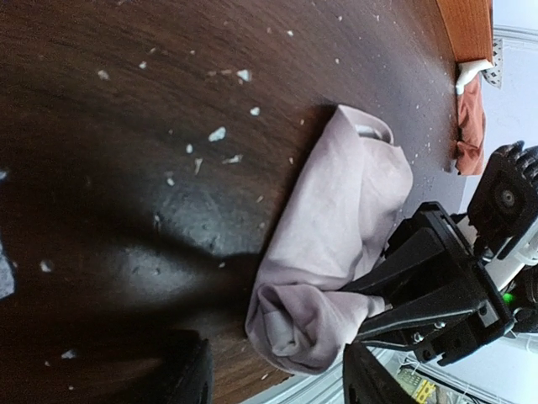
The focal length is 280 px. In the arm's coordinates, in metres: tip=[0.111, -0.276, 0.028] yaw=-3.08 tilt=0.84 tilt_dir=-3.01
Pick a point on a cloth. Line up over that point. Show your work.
Cloth: pixel (356, 180)
Going straight down, the gripper lands at: (271, 349)
Offset right in the picture ≈ 0.058 m
Offset up in the picture ≈ 0.051 m
Picture right, in the arm's axes = (cos(yaw), sin(yaw)) = (cos(-3.08), sin(-3.08)) = (-0.998, -0.062)
Picture up, in the arm's axes = (-sin(yaw), cos(yaw)) = (0.062, -0.998)
Move = offset right × picture right + offset up × picture up = 0.058 × (-0.998, -0.062) + 0.051 × (0.062, -0.998) = (-0.055, -0.054) m
New position = tip + move = (0.111, -0.276) + (-0.055, -0.054) = (0.056, -0.330) m
Distance to move = √((-0.055)² + (-0.054)²) = 0.077 m
Lined up before moving (within 0.02 m)? 0.077 ≥ 0.02, so no
